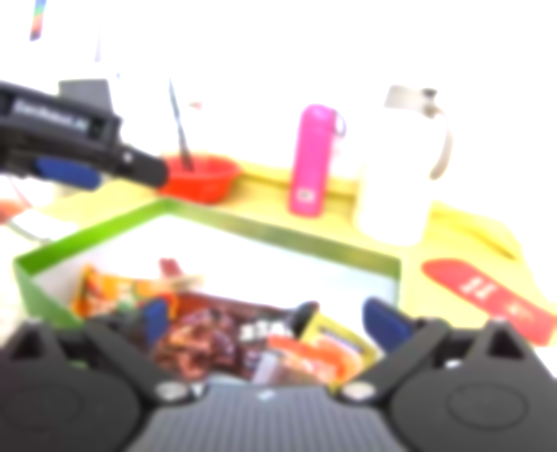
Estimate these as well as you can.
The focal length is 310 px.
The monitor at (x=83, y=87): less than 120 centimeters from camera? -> yes
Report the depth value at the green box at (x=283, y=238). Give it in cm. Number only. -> 31.9
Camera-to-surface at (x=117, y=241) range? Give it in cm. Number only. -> 30.5
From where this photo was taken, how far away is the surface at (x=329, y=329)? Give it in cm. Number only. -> 25.1
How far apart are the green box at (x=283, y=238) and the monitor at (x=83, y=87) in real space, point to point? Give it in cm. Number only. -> 60.3
